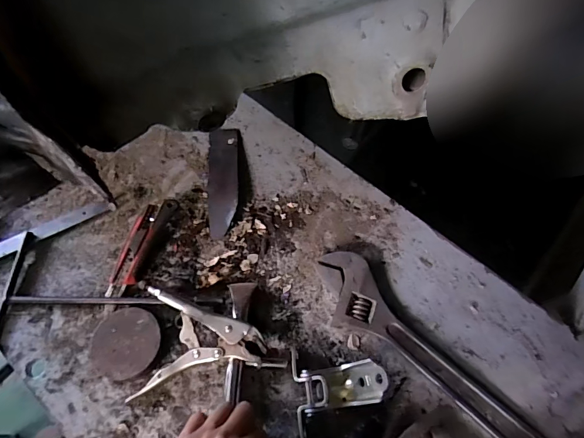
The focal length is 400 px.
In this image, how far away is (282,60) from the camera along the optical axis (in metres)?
0.207

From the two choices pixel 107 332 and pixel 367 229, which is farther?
pixel 367 229

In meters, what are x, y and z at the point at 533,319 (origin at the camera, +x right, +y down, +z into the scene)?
(0.320, 0.133, 0.497)

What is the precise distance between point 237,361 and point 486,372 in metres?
0.307

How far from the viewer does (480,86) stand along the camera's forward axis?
1.082 metres

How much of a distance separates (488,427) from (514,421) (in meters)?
0.034

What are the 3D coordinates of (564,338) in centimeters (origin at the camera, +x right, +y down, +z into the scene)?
(35.3, 15.4, 48.1)

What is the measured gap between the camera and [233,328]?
0.481m

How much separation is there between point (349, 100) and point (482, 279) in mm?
412

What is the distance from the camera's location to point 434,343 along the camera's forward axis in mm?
488

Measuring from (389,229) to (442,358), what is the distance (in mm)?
189

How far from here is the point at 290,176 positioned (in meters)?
0.619

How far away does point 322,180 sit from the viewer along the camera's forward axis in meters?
0.614

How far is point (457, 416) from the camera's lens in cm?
45.0

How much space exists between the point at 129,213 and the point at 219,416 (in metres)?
0.328

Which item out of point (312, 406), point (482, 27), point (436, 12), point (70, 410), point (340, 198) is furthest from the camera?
point (482, 27)

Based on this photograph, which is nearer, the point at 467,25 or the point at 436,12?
the point at 436,12

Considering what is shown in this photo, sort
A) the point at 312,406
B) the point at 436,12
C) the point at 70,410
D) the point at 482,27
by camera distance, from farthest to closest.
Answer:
the point at 482,27 → the point at 70,410 → the point at 312,406 → the point at 436,12

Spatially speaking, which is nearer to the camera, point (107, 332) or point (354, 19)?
point (354, 19)

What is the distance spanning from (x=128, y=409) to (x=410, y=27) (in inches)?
19.54

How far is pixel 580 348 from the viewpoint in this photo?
47.7cm

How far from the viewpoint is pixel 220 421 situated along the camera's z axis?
0.400 m

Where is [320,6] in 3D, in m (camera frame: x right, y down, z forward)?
(0.014, -0.101, 0.187)
